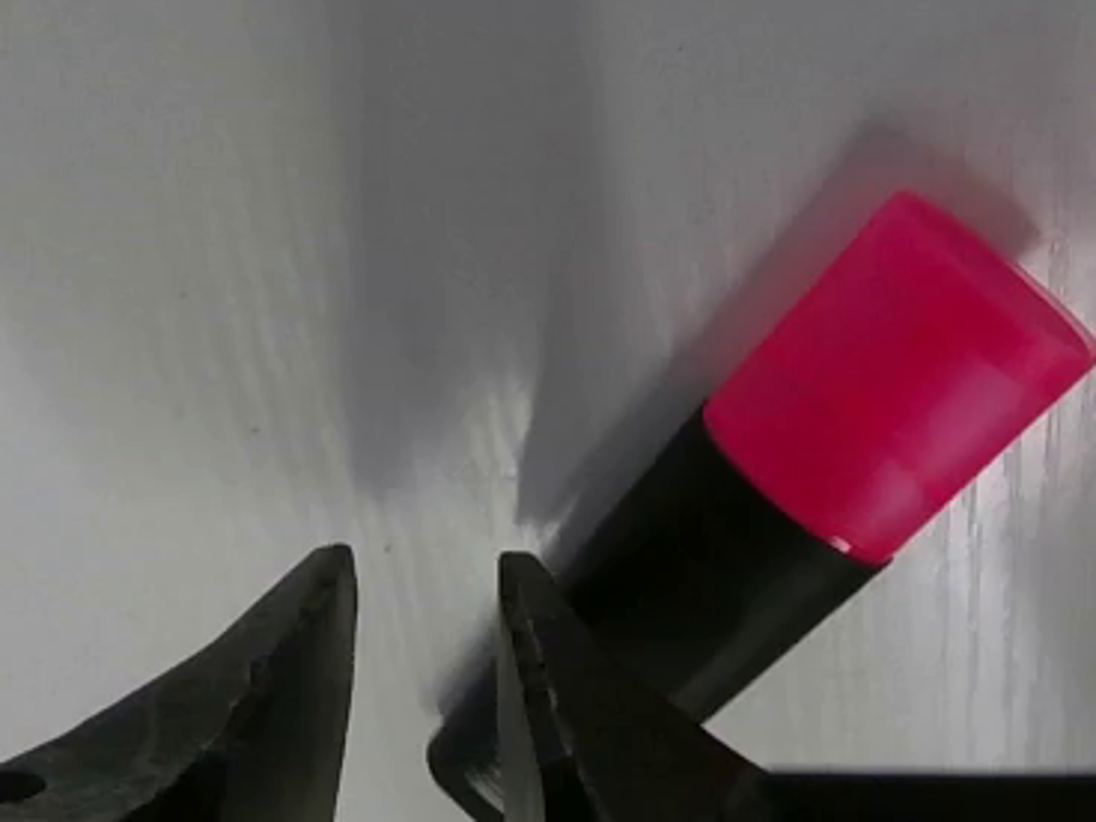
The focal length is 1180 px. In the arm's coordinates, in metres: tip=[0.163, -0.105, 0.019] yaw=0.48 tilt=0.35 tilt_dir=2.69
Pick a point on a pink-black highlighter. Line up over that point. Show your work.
Pink-black highlighter: at (921, 352)
Going straight down, the gripper lands at: (441, 531)
Offset right in the picture ≈ 0.052 m
Offset up in the picture ≈ 0.042 m
Picture right, in the arm's axes = (cos(yaw), sin(yaw)) = (cos(0.48), sin(0.48)) = (0.887, 0.462)
Picture up, in the arm's axes = (-sin(yaw), cos(yaw)) = (-0.462, 0.887)
Move = offset right × picture right + offset up × picture up = 0.052 × (0.887, 0.462) + 0.042 × (-0.462, 0.887) = (0.027, 0.061) m
Target = tip + move = (0.163, -0.105) + (0.027, 0.061) = (0.190, -0.044) m
Length of the move = √(0.027² + 0.061²) = 0.067 m
Lined up already (within 0.02 m)? 0.067 ≥ 0.02, so no
